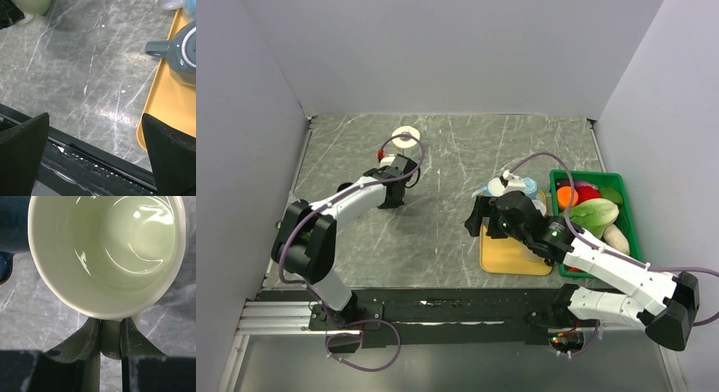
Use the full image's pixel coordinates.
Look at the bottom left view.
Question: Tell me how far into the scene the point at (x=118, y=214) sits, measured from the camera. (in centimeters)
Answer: 13.9 cm

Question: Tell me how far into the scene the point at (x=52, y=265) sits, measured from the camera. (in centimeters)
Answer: 11.6 cm

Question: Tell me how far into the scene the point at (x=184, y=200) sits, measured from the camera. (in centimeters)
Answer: 16.6 cm

